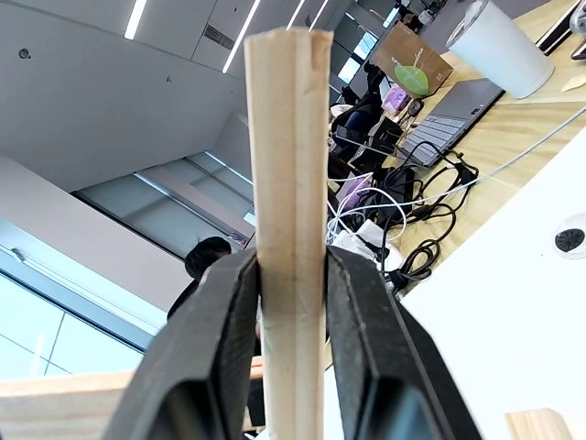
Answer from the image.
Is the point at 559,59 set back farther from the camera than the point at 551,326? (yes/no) yes
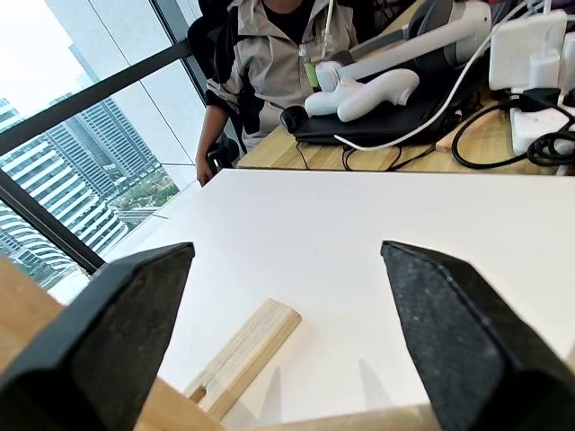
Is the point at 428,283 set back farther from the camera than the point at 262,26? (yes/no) no
